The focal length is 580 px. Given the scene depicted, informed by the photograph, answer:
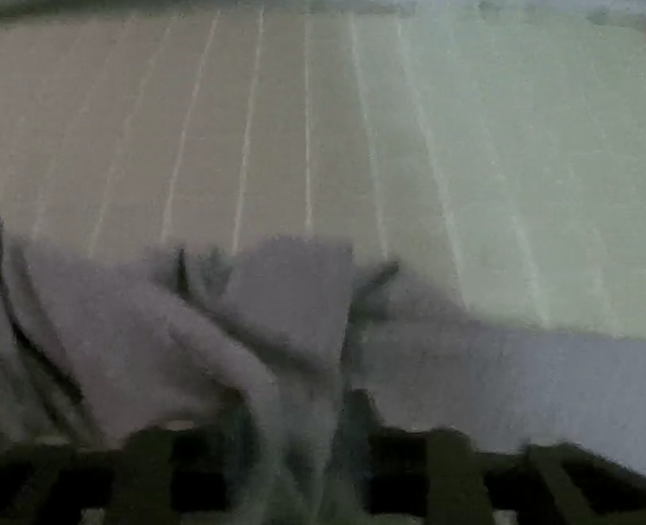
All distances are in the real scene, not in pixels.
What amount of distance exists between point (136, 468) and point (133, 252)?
226 millimetres

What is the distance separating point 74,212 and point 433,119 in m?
0.23

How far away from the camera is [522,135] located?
1.201ft

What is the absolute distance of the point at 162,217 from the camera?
305mm

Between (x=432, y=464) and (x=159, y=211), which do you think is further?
(x=159, y=211)

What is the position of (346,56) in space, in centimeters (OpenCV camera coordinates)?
(1.8, -15.3, 41.6)

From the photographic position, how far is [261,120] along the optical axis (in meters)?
0.36

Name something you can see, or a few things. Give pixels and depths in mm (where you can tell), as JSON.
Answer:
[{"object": "green checked bed sheet", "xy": [567, 154], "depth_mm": 357}, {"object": "grey garment", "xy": [152, 327]}]

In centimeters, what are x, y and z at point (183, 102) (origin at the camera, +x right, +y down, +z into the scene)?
(-9.3, -10.7, 37.3)

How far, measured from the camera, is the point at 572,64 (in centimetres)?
43.4

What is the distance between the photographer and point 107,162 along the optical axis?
332mm

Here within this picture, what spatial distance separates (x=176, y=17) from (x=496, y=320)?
0.36 meters

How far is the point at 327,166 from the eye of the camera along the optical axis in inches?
13.23

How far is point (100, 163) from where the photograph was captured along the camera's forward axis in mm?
332

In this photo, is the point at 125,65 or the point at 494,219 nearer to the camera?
the point at 494,219

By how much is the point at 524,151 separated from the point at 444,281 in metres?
0.13

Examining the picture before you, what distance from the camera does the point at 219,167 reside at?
1.086 ft

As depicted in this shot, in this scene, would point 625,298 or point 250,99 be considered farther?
point 250,99
